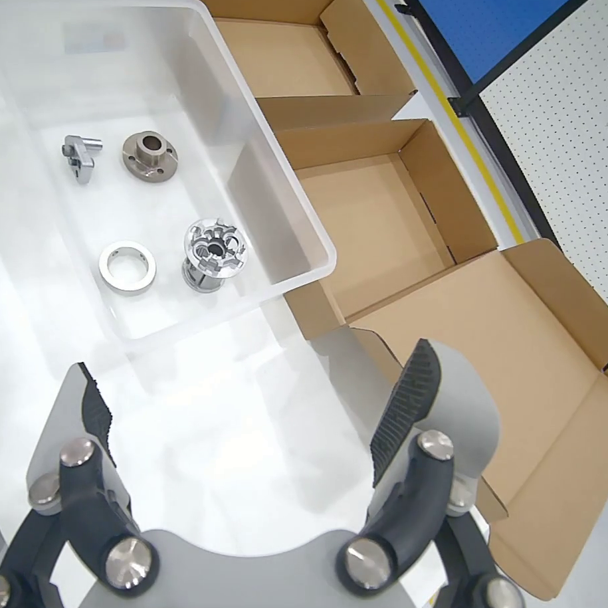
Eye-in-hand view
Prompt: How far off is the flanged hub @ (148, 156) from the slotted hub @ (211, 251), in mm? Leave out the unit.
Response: 130

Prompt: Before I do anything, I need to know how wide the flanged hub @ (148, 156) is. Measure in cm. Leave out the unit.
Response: 5.8

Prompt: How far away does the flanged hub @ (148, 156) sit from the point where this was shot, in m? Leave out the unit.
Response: 0.311

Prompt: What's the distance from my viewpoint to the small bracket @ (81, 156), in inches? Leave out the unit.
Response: 11.3

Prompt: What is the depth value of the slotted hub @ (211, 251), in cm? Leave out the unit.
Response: 27.9

